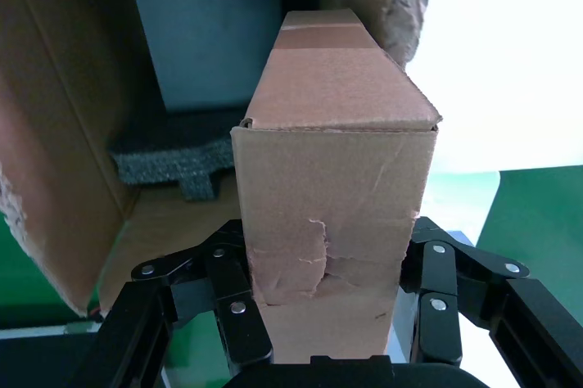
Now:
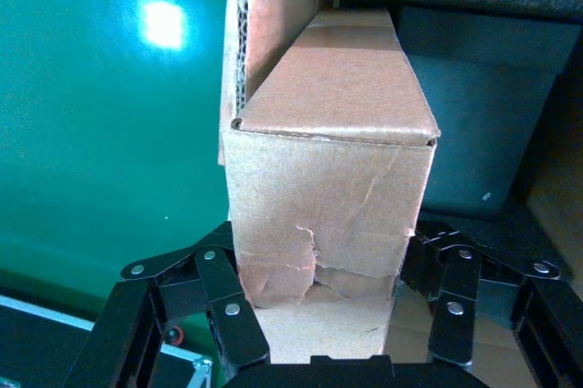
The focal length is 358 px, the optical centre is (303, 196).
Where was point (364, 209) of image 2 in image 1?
moved
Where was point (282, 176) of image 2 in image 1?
moved
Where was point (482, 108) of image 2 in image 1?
[233, 12]
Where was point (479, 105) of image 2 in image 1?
[229, 10]
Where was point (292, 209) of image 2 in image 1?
moved
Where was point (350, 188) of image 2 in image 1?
moved
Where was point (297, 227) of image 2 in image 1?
moved
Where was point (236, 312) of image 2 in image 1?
on the gripper
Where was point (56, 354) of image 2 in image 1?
out of view
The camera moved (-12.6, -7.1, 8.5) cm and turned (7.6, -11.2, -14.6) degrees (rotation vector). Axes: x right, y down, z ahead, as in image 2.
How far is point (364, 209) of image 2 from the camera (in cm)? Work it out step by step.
In image 1: it moved, so can't triangulate
Estimated depth ~ 10.7 cm
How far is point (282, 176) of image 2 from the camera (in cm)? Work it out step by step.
In image 1: it moved, so can't triangulate
Estimated depth ~ 10.3 cm
